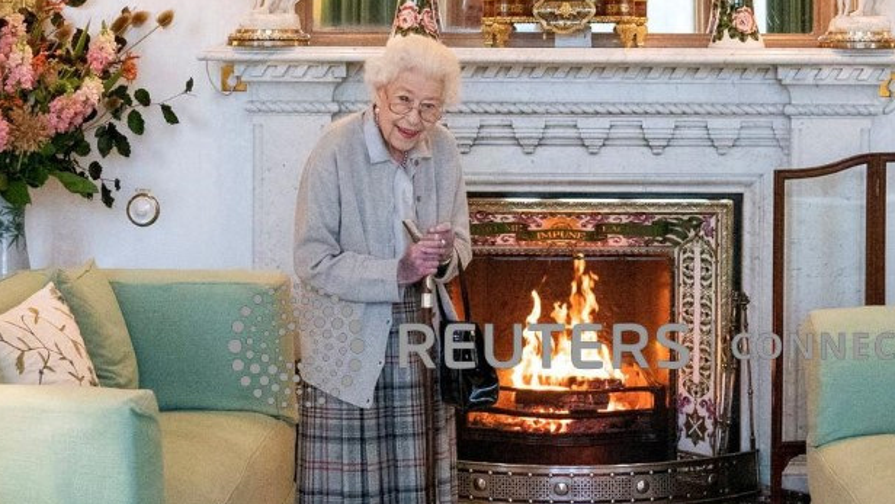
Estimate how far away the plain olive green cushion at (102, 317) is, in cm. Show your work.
Opposite edges: (75, 267), (130, 389)
True span: about 32.2 cm
Span in the image = sqrt((130 - 75)^2 + (389 - 267)^2) = 134 px
Focal length: about 1490 px
Distance from the camera = focal length * true span / span in the image = 1490 * 32.2 / 134 = 358.0 cm
